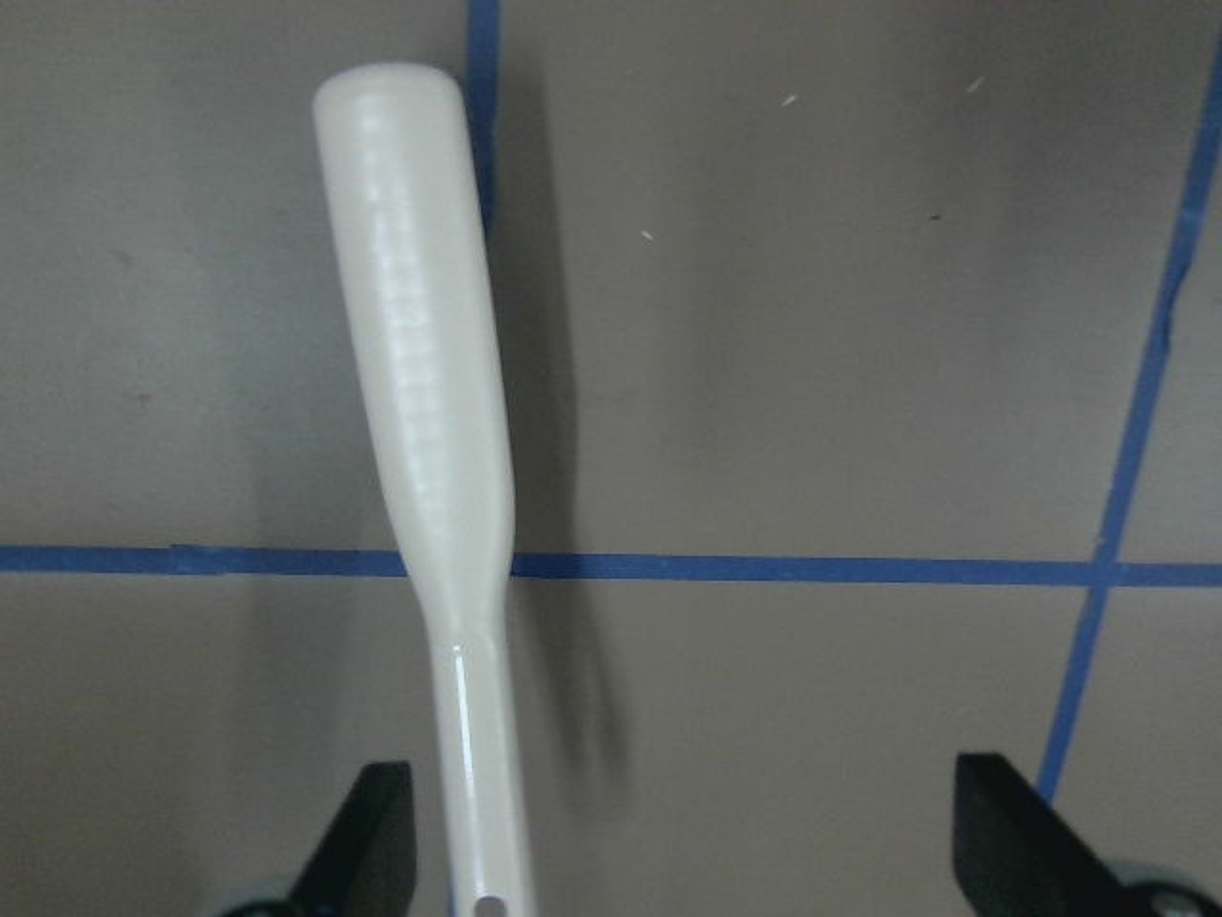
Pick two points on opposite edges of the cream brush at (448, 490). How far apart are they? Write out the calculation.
Real size ≈ 3.7 cm
Opposite edges: (384, 501), (512, 480)
Size in the image = √((512 − 384)² + (501 − 480)²) = 130 px
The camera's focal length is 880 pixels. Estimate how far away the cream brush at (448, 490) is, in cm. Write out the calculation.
Depth = focal length × real size / size in the image = 880 × 3.7 / 130 = 25.0 cm
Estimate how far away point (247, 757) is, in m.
0.33
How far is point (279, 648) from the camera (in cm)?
32.0
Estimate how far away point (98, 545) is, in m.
0.30
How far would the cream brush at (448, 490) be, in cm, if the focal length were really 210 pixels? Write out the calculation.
Depth = focal length × real size / size in the image = 210 × 3.7 / 130 = 6.0 cm
